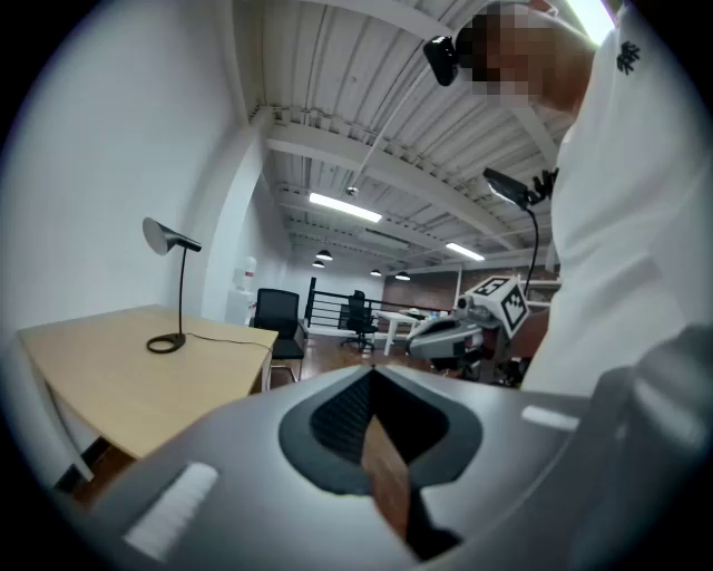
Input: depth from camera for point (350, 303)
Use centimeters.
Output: 319.9
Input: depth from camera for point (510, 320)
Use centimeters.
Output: 17.6
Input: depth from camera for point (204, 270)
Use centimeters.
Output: 110.6
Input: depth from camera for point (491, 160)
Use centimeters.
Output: 138.1
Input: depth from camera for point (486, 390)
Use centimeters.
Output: 5.5
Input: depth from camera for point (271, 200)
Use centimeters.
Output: 270.3
